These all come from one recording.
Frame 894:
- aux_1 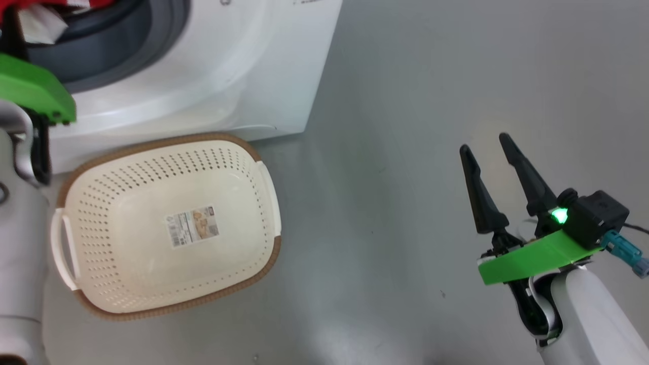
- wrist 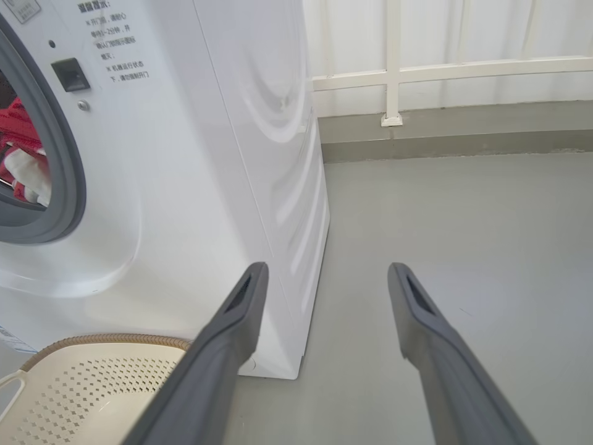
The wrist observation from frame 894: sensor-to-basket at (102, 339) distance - 44.9 cm
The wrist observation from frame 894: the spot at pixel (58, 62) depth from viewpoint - 23.7 cm
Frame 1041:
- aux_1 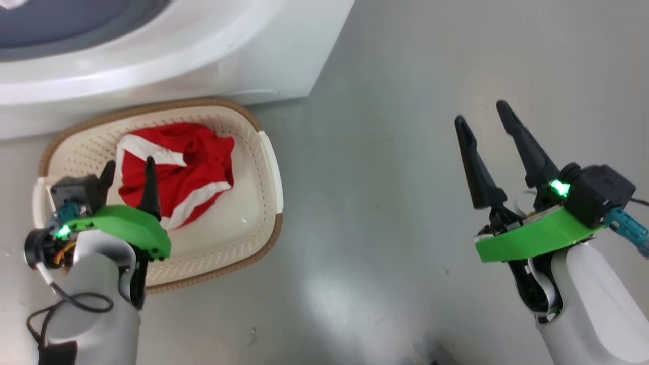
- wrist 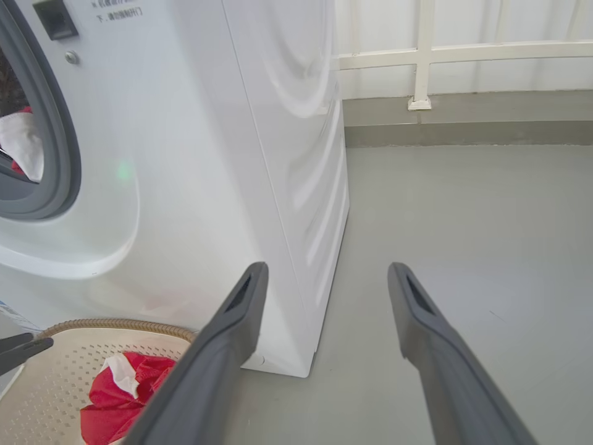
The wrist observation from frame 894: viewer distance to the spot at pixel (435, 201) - 81.9 cm
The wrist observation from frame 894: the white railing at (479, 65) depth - 96.0 cm
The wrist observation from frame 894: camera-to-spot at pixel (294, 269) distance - 46.4 cm
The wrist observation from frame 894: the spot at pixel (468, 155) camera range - 97.9 cm
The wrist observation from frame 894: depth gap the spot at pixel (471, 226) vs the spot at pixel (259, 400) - 23.7 cm
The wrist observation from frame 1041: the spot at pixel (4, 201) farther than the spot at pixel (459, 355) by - 29.0 cm
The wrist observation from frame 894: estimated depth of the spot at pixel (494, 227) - 69.4 cm
